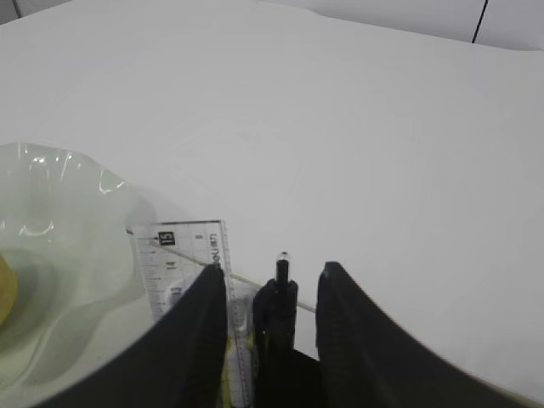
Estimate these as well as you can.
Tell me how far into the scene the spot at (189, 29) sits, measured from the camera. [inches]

around 27.6 inches

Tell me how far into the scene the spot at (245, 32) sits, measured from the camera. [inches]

around 27.3 inches

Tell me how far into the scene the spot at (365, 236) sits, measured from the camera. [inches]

around 13.5 inches

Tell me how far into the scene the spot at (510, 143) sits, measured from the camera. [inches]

around 17.8 inches

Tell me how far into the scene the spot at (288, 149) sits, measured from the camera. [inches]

around 17.2 inches

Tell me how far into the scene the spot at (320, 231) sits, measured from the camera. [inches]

around 13.6 inches

